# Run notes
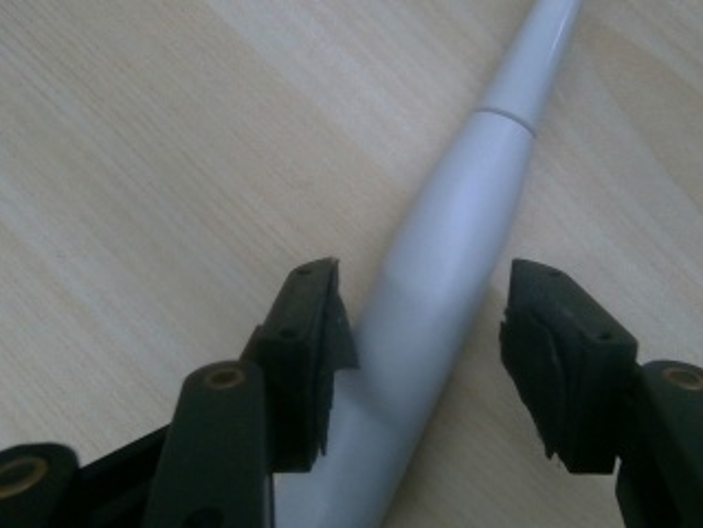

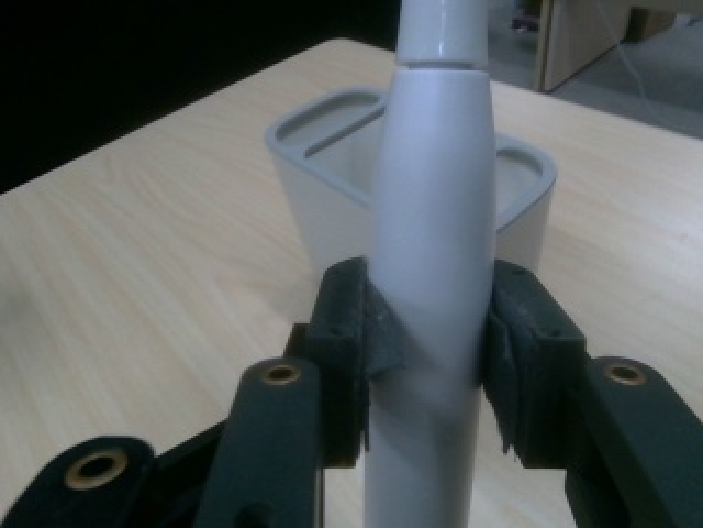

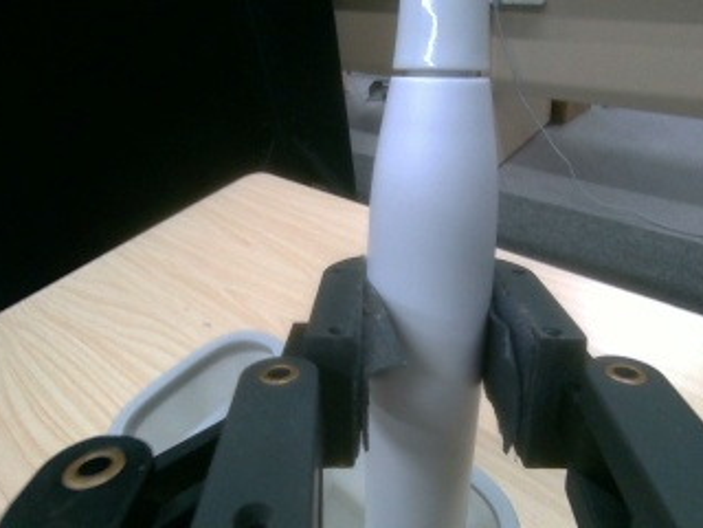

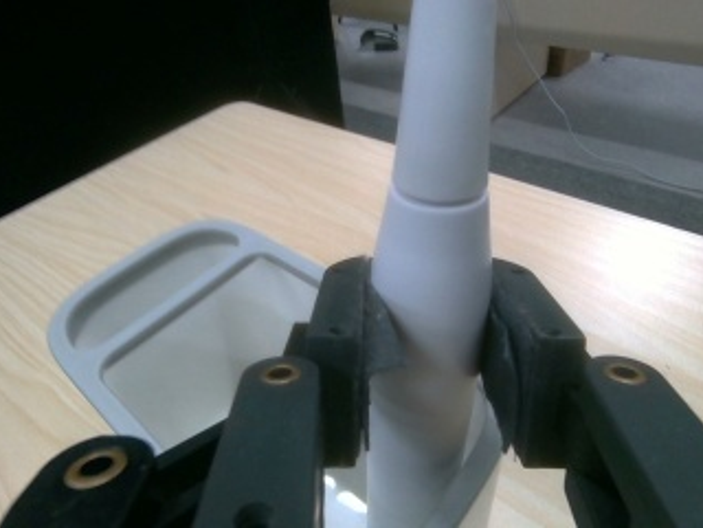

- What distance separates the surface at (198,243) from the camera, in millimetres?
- Around 198 mm
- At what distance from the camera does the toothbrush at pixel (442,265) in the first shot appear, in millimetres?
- Around 88 mm
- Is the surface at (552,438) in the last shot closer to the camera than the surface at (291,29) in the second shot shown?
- Yes
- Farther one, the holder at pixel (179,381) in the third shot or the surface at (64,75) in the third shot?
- The surface at (64,75) in the third shot
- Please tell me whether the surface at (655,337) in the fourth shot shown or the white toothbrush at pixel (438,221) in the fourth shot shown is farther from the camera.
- The surface at (655,337) in the fourth shot shown
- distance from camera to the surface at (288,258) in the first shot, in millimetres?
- Around 130 mm
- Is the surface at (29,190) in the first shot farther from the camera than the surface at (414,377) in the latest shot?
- Yes
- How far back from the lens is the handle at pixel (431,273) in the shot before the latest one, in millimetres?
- Around 84 mm
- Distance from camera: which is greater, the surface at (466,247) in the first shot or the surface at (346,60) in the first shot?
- The surface at (346,60) in the first shot
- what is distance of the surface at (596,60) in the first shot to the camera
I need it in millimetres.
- Around 124 mm
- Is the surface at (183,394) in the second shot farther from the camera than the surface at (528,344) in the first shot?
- Yes
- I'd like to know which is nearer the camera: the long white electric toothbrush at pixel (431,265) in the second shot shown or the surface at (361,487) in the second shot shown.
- The long white electric toothbrush at pixel (431,265) in the second shot shown
